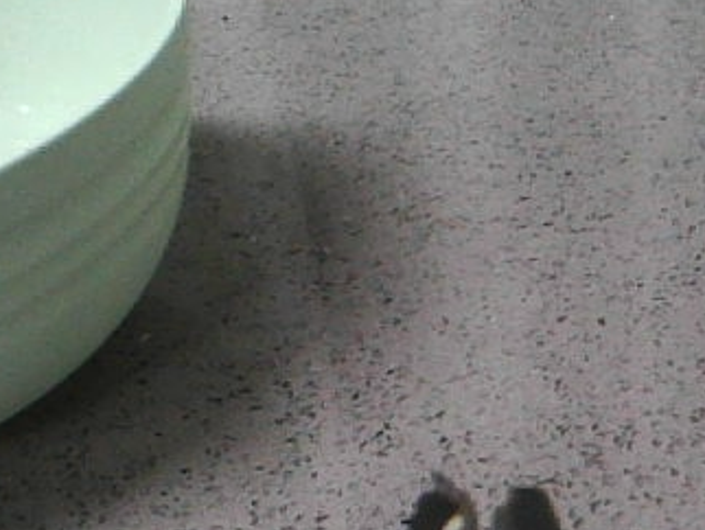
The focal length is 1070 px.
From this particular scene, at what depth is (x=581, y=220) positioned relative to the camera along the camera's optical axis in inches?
13.20

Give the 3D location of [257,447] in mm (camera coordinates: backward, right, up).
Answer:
(-275, -24, -46)

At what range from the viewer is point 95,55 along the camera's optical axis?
0.342 m

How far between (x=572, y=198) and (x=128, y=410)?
0.153 m

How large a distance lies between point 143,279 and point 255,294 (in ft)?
0.182

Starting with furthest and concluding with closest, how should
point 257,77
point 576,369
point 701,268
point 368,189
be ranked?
point 257,77 > point 368,189 > point 701,268 > point 576,369

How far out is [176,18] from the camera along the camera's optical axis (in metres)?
0.253

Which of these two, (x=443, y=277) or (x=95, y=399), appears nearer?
(x=95, y=399)

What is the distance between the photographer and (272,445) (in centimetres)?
27.5

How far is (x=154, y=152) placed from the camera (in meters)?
0.250

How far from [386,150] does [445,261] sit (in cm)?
7.4

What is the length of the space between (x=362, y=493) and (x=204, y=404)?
56 millimetres

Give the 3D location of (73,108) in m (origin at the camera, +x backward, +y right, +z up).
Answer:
(-0.357, -0.088, 0.050)

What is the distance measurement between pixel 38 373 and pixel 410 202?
0.470 ft

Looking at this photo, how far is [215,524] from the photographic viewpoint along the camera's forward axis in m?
0.257

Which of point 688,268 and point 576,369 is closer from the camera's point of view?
point 576,369

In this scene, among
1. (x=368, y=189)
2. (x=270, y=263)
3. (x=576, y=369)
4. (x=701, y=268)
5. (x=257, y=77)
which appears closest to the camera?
(x=576, y=369)

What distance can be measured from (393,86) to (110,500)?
0.216 metres

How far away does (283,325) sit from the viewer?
31.4 cm

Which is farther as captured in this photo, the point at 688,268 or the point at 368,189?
the point at 368,189

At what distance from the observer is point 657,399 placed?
0.267 metres

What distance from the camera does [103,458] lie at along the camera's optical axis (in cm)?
28.1

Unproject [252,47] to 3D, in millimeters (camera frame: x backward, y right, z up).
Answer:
(-471, -42, 94)
